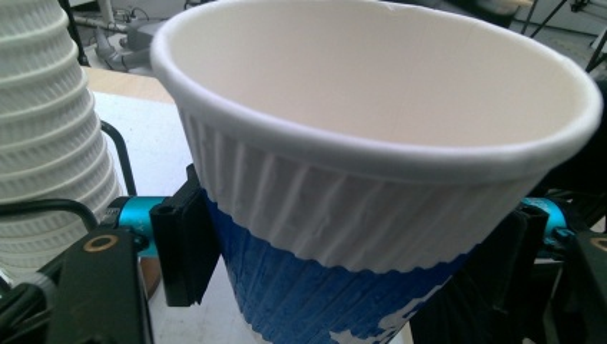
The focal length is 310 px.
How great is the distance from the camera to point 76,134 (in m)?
0.161

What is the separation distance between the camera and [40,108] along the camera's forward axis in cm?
13.9

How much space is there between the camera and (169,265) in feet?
0.236

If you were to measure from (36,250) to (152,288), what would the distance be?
9.7cm

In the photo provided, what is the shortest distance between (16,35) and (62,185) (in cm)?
7.5

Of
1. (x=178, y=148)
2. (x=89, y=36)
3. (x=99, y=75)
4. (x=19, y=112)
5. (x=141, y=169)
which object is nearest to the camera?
(x=19, y=112)

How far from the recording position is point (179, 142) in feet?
1.378

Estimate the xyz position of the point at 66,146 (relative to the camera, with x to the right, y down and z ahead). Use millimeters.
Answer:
(-122, -13, 158)

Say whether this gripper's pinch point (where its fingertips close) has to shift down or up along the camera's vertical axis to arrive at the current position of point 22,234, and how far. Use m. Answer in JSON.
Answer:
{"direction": "down", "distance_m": 0.026}

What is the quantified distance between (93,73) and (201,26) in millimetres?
617

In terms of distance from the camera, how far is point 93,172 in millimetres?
180

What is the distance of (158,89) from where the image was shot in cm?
54.3

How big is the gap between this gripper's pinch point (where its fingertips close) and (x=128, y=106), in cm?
46.3

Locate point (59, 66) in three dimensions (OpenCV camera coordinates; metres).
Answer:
(-0.113, -0.049, 0.143)

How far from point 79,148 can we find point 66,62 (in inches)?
1.74

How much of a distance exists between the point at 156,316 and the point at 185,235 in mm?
221

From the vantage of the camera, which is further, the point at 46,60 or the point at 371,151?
the point at 46,60

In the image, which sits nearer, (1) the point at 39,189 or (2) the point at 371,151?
(2) the point at 371,151

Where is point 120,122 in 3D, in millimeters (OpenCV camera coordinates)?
(-258, -70, 436)

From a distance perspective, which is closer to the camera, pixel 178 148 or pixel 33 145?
pixel 33 145

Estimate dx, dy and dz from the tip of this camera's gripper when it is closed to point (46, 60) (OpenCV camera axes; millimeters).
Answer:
(-124, -57, 23)

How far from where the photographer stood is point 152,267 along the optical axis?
262 mm

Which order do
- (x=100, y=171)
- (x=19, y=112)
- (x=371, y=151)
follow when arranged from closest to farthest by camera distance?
(x=371, y=151), (x=19, y=112), (x=100, y=171)

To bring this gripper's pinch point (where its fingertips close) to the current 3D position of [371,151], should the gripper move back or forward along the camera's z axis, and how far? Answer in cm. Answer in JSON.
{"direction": "back", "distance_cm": 7.4}

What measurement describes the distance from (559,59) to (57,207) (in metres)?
0.210

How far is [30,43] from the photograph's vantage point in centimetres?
12.8

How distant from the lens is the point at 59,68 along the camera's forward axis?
0.469 feet
